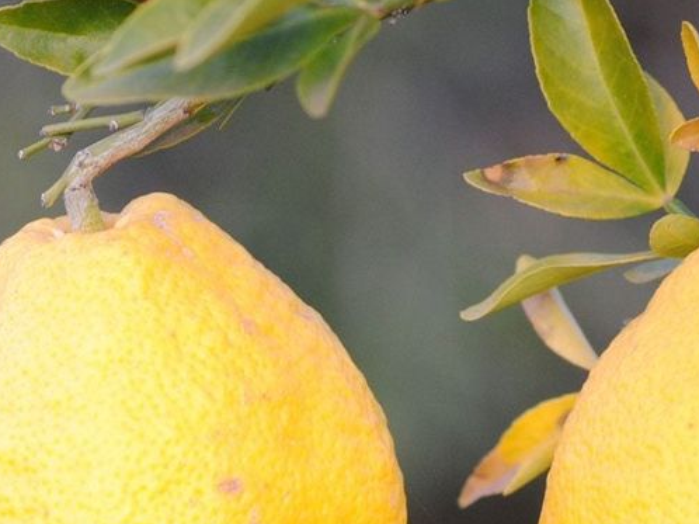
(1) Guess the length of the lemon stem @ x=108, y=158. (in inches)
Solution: 1
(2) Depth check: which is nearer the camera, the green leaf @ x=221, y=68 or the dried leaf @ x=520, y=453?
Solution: green leaf
